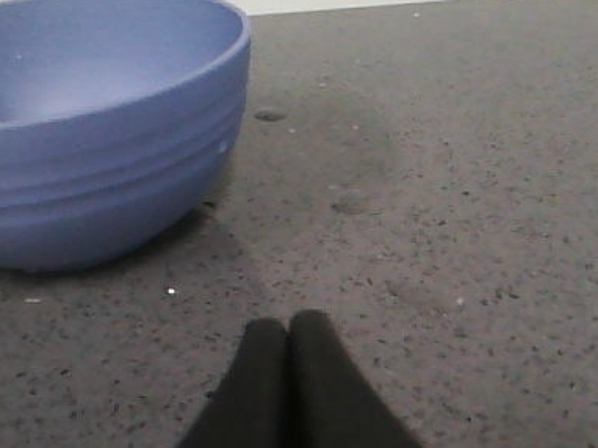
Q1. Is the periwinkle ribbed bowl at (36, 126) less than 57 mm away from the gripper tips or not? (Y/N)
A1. N.

